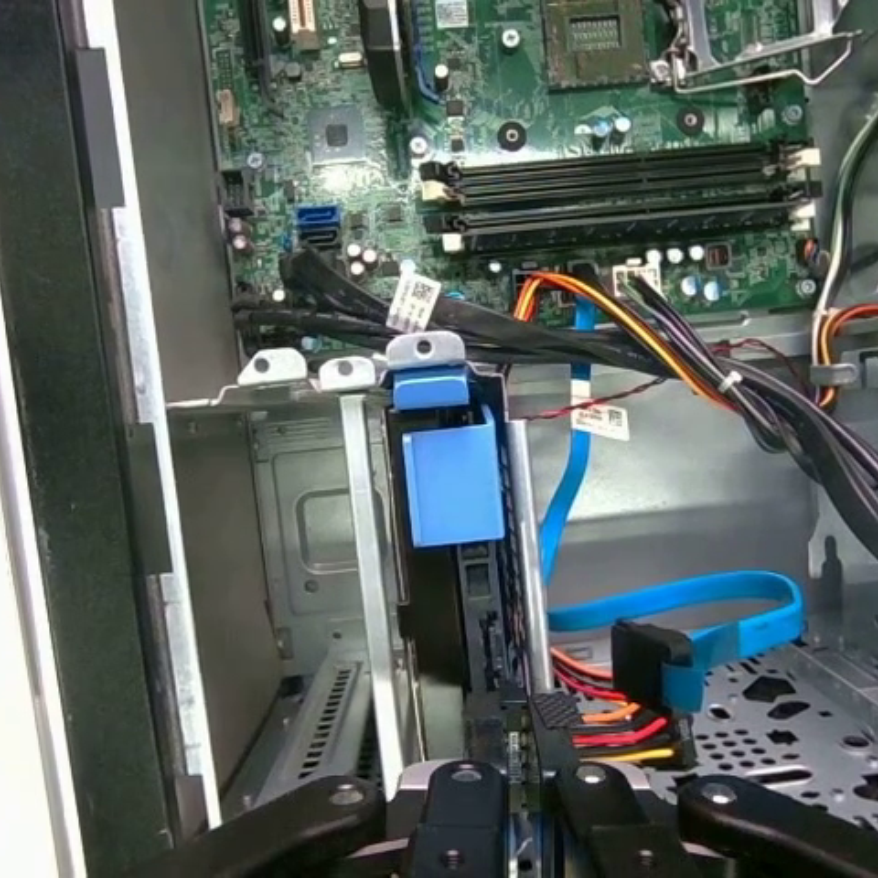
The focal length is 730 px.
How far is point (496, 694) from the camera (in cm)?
17.0
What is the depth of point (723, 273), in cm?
30.4
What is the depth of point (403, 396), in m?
0.16
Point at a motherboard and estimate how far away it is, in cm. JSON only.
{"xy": [471, 145], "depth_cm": 29.8}
